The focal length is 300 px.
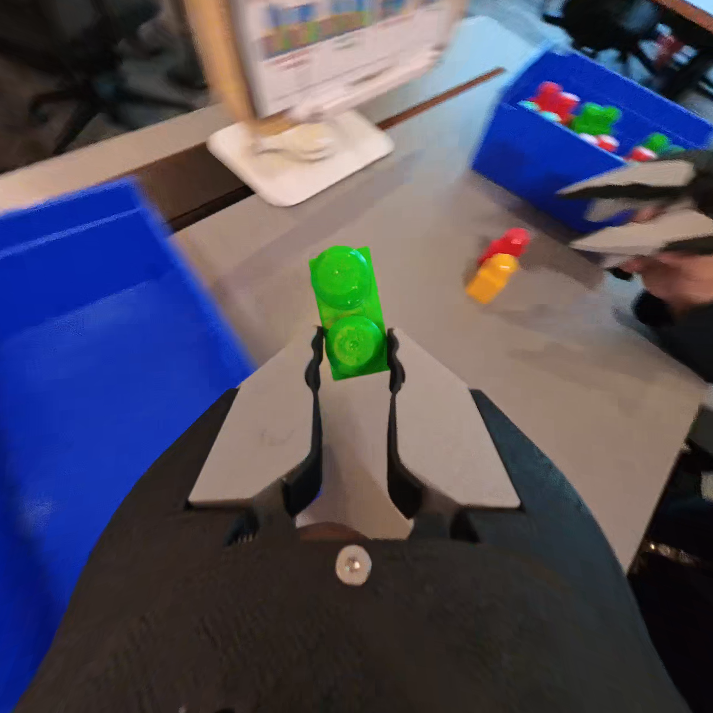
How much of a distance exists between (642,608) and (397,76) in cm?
67.9

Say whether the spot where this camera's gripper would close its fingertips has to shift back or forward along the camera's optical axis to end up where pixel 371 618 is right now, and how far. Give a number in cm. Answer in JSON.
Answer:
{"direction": "back", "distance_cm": 10.9}

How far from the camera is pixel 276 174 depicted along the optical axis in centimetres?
40.6

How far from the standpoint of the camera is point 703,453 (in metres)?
0.520

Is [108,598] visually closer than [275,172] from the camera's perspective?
Yes

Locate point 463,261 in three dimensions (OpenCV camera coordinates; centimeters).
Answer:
(14.3, -12.7, 40.1)

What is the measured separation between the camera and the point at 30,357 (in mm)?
274

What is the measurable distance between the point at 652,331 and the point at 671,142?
0.321 metres

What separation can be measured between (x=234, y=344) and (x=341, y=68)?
28.4cm

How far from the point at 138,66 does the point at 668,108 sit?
228.7 cm

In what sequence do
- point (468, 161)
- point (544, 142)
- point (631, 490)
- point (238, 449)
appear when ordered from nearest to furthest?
1. point (238, 449)
2. point (631, 490)
3. point (544, 142)
4. point (468, 161)

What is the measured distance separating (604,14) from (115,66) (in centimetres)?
223.7

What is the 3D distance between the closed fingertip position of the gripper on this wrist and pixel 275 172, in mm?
363

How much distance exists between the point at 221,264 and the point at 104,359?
15.0cm

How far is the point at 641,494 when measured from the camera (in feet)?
1.023

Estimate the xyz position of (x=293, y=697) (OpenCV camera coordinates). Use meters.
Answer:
(-0.008, 0.043, 0.038)

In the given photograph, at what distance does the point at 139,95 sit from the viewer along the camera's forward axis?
1331 millimetres

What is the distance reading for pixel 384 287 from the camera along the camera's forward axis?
1.201ft

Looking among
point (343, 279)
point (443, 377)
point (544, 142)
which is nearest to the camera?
point (443, 377)

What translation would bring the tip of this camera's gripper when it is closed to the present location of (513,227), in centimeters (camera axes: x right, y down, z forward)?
(23.1, -17.6, 28.8)

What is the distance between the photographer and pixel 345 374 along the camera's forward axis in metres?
0.146

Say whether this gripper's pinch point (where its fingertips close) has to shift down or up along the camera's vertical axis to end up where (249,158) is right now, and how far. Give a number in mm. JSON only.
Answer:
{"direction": "up", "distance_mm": 256}

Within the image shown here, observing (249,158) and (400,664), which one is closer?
(400,664)

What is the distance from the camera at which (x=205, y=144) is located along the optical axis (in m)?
0.412

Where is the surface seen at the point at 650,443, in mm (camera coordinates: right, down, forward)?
(331, 98, 336)

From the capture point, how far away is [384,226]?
40.4cm

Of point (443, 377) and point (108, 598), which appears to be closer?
point (108, 598)
